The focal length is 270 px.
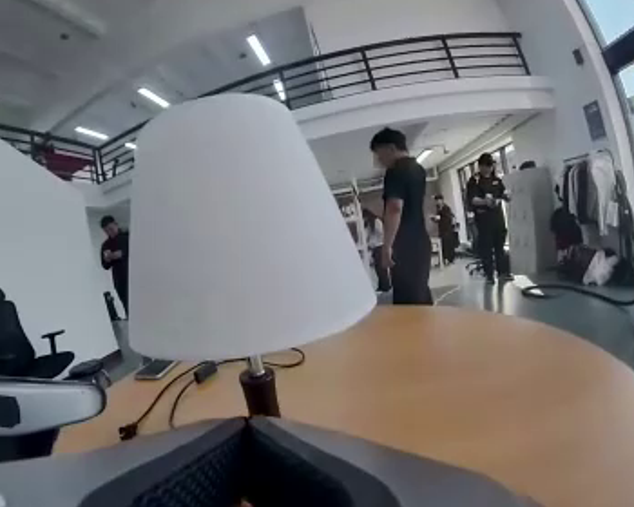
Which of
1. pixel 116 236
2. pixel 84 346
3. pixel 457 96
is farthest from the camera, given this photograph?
pixel 457 96

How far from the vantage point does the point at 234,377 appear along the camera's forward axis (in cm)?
48.8

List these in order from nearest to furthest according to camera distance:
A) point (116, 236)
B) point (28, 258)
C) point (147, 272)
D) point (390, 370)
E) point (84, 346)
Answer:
point (147, 272) → point (390, 370) → point (28, 258) → point (84, 346) → point (116, 236)

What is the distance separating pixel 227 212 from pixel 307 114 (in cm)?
381.2

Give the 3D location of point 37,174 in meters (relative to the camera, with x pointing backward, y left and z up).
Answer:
(-1.760, 2.633, 0.884)

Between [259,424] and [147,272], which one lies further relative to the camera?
[147,272]

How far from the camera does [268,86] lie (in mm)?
3840

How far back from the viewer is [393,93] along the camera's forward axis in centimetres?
331.3

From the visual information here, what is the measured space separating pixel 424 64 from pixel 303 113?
71.05 inches

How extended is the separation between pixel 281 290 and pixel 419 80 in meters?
4.331

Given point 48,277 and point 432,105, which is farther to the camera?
point 432,105

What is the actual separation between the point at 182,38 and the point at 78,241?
344.8 centimetres

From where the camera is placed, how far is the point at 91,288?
7.559 ft

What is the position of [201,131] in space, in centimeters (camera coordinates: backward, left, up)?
(-16.4, 7.2, 8.3)

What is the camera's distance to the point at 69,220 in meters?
2.151

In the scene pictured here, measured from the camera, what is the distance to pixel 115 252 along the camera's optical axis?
2.527m

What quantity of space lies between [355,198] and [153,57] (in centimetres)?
390.3

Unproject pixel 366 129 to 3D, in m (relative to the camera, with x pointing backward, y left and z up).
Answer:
(-3.530, -0.685, 1.614)

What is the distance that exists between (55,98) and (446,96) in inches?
243.53

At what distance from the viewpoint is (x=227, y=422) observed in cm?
8.8

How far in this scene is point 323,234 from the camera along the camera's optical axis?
0.600 feet

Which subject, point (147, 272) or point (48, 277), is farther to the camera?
point (48, 277)

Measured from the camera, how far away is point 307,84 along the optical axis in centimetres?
368.8
